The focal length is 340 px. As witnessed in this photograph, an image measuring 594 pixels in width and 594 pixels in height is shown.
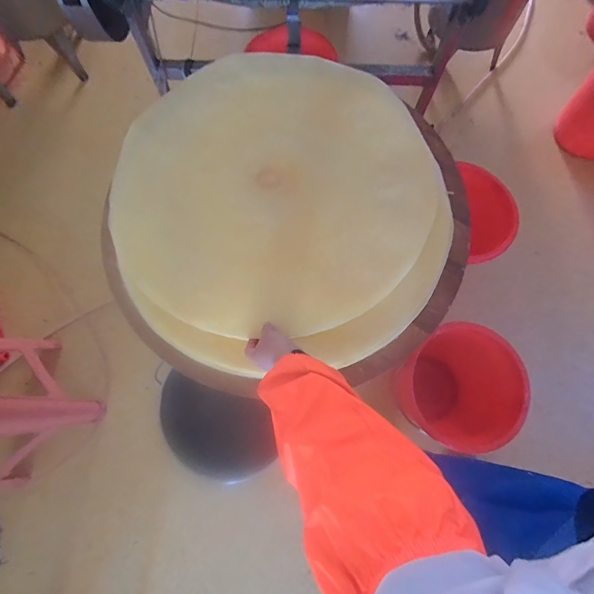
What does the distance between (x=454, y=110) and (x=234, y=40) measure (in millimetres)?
952

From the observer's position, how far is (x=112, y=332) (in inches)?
47.53

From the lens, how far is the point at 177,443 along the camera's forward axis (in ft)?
2.605

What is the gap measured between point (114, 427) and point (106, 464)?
0.373ft

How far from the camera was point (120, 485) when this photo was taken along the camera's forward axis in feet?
3.543

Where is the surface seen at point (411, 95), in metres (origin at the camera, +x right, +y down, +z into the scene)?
(0.341, -0.601, 1.011)

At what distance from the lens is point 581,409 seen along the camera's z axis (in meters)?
1.111

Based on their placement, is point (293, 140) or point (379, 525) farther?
point (293, 140)

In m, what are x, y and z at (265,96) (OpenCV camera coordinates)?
(-0.071, -0.448, 0.757)

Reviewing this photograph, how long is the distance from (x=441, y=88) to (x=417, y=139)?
0.979 m

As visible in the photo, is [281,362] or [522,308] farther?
[522,308]

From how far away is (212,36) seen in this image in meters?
1.081

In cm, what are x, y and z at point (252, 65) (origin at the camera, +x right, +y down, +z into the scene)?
(-10.5, -54.9, 80.6)

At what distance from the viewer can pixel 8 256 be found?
4.321 feet

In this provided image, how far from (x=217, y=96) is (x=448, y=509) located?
88.7 cm

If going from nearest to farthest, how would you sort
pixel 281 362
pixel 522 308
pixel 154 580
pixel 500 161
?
pixel 281 362 → pixel 154 580 → pixel 522 308 → pixel 500 161

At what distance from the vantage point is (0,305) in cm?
123.3

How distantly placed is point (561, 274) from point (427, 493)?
133.8cm

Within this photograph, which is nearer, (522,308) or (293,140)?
(293,140)

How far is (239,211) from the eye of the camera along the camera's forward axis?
695mm

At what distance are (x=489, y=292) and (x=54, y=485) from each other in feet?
5.069

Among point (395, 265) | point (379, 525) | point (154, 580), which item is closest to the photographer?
point (379, 525)

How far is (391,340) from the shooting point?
619 mm
